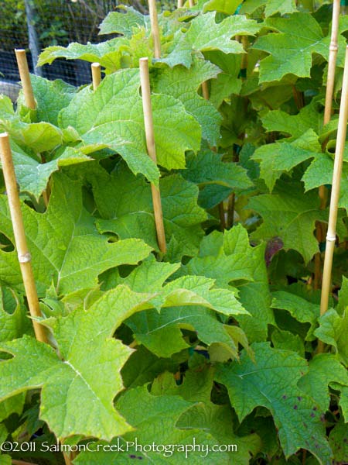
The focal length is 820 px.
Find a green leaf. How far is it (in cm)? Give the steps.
Pixel: (157, 428)
Endpoints: (80, 454), (208, 432)
Size in pixels = √((208 - 80)² + (454 - 432)²) = 130 px
Actual size ≈ 16.4 cm
Distance = focal length × actual size / size in pixels = 820 × 16.4 / 130 = 103.4 cm
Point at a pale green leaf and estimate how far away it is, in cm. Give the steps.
Pixel: (128, 123)
Endpoints: (73, 98), (198, 148)
Size in pixels = √((198 - 73)² + (148 - 98)²) = 135 px
Actual size ≈ 18.7 cm
Distance = focal length × actual size / size in pixels = 820 × 18.7 / 135 = 113.6 cm
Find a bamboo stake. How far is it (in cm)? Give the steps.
Pixel: (151, 149)
Endpoints: (142, 58), (162, 252)
Size in pixels = √((162 - 142)² + (252 - 58)²) = 195 px
Actual size ≈ 26.7 cm
Distance = focal length × actual size / size in pixels = 820 × 26.7 / 195 = 112.3 cm
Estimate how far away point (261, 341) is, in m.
1.24
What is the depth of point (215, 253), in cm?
124.9
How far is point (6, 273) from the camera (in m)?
1.07
